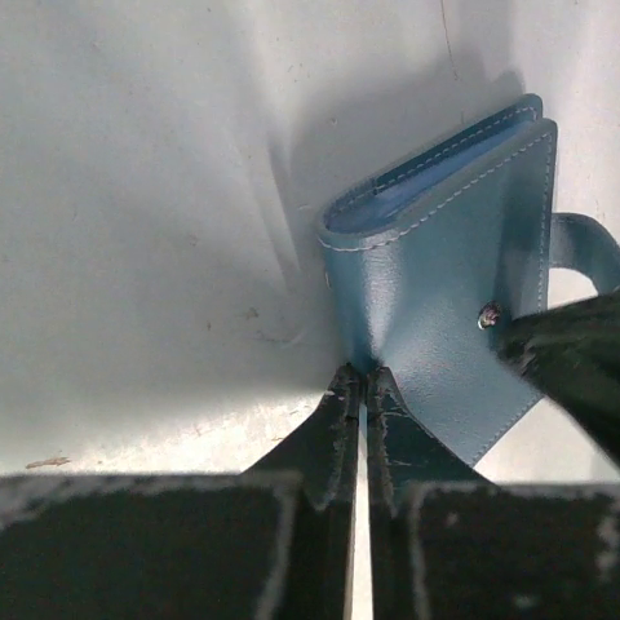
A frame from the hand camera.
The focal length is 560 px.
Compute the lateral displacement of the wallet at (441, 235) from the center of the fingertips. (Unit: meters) About 0.019 m right.
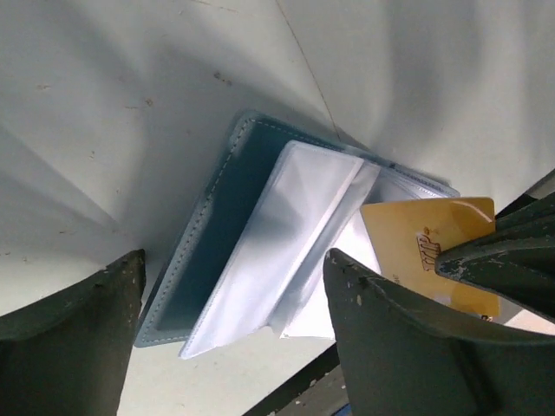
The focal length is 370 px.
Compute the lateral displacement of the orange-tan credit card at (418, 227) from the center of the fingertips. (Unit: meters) About 0.089 m right.
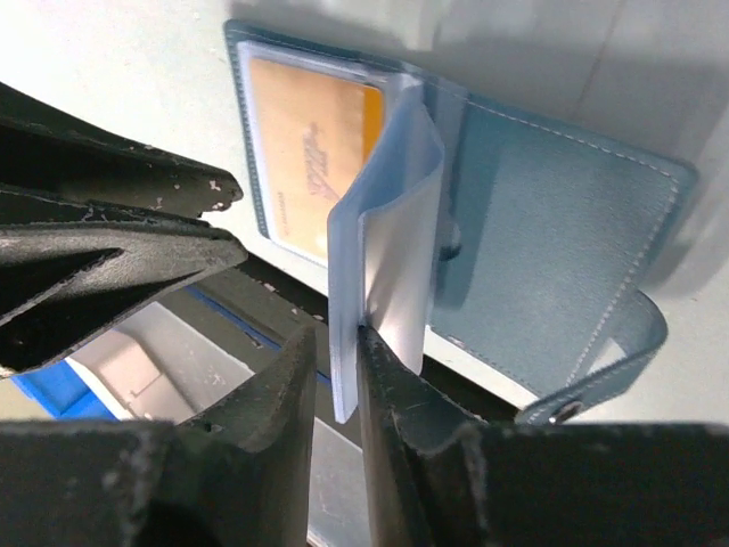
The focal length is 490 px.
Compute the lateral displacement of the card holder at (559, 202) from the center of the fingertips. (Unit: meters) About 0.066 m right.
